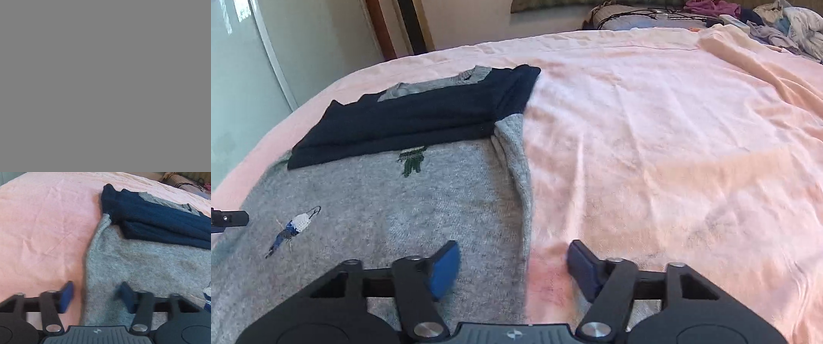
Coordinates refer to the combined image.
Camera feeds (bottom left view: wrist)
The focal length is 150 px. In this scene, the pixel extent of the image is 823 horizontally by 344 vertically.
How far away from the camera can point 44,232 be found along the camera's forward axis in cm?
19.3

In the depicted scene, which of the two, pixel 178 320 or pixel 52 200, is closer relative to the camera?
pixel 178 320

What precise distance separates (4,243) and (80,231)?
0.112 m

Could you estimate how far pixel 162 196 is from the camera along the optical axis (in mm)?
384

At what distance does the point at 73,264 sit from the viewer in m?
0.164

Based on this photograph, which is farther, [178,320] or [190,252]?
[190,252]

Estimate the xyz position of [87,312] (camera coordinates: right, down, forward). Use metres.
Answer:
(-0.015, 0.048, 0.125)

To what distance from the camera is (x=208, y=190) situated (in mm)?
1042

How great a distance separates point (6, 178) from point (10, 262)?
77.3 centimetres

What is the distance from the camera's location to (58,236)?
0.629 feet

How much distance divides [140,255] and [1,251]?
184 millimetres

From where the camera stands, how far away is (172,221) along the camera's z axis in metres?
0.261

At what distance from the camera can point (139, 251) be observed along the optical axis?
197mm

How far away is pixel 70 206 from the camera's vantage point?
0.253 m

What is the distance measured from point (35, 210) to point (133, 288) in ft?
0.682

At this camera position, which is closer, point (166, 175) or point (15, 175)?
point (15, 175)

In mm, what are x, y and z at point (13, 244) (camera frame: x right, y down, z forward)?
(-121, -16, 166)

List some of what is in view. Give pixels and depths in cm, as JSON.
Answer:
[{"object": "small grey sweater", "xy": [158, 268], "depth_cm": 18.1}, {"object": "pink bedsheet", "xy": [20, 228], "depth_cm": 18.9}]
